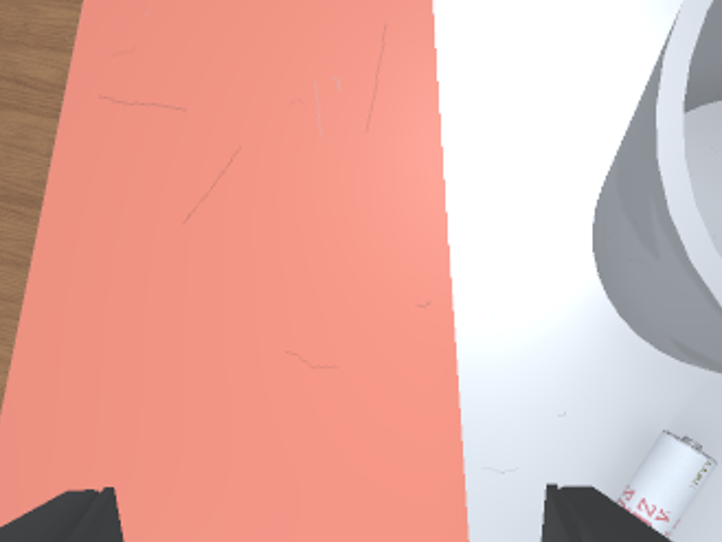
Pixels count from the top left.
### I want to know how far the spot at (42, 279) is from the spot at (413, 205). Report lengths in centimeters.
12.4cm

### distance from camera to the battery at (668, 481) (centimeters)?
15.0cm

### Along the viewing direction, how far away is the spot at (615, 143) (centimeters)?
17.3cm

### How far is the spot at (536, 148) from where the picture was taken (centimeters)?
17.9cm

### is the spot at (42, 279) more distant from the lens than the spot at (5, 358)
no

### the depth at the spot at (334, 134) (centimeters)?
19.5cm

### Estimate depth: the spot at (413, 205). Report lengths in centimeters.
18.7cm

